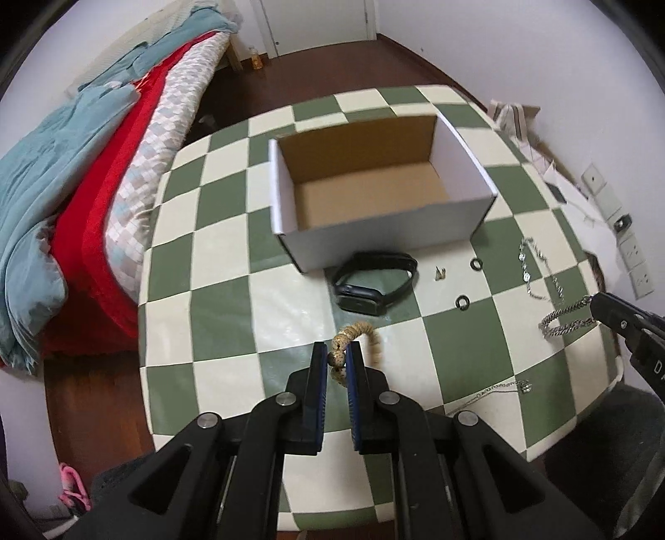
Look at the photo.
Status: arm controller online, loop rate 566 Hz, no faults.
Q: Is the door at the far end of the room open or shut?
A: It's shut.
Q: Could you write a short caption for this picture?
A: A black gripper reaches over a checked table holding an empty box, a black wristband and scattered jewellery.
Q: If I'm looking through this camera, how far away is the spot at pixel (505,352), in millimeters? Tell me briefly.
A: 190 mm or so.
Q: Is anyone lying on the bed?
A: No, nobody is.
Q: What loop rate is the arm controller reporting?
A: The arm controller is reporting a loop rate of 566 Hz.
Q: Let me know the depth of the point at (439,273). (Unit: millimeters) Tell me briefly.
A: 221 mm.
